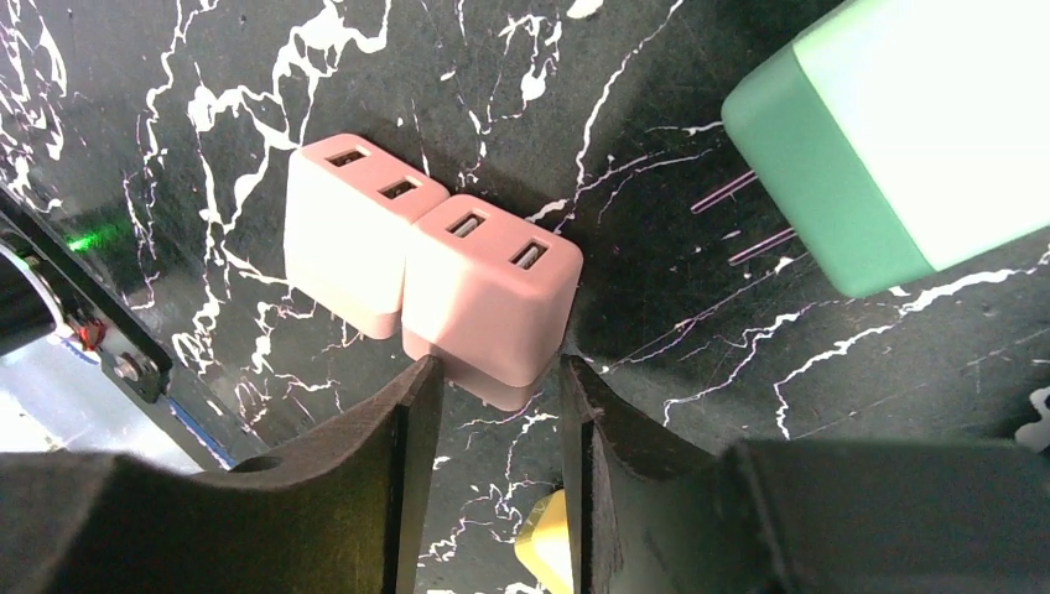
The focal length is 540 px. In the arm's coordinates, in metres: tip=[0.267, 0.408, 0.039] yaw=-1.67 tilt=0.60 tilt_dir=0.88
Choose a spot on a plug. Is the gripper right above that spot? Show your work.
Plug: at (359, 194)
Going straight down, the gripper lands at: (497, 365)
Error right in the picture ≈ -0.034 m
Error up in the picture ≈ 0.046 m
Picture right, in the arm's axes = (cos(yaw), sin(yaw)) = (cos(-1.67), sin(-1.67)) = (-0.099, -0.995)
Picture up, in the arm's axes = (-sin(yaw), cos(yaw)) = (0.995, -0.099)
Move = error right × picture right + error up × picture up = -0.034 × (-0.099, -0.995) + 0.046 × (0.995, -0.099) = (0.049, 0.029) m
Goal = tip + move = (0.267, 0.408) + (0.049, 0.029) = (0.316, 0.437) m
Distance to move = √(0.049² + 0.029²) = 0.057 m
Lined up (within 0.02 m)? 0.057 ≥ 0.02, so no
